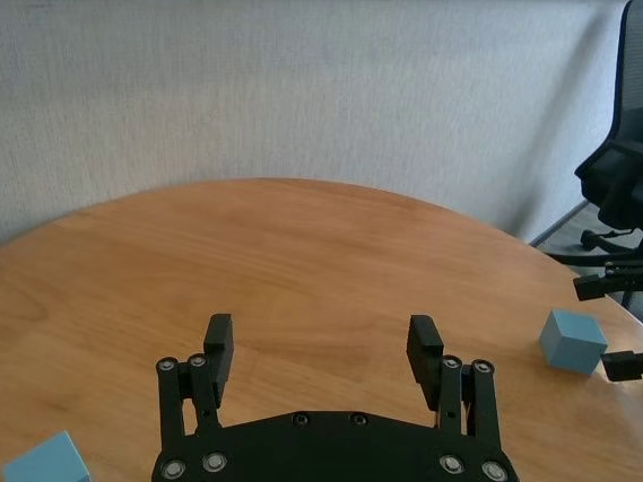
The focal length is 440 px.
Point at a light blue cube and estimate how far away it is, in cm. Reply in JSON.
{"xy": [573, 341], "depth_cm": 30.8}
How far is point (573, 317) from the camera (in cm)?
32.6
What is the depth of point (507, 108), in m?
1.16
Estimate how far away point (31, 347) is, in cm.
31.2
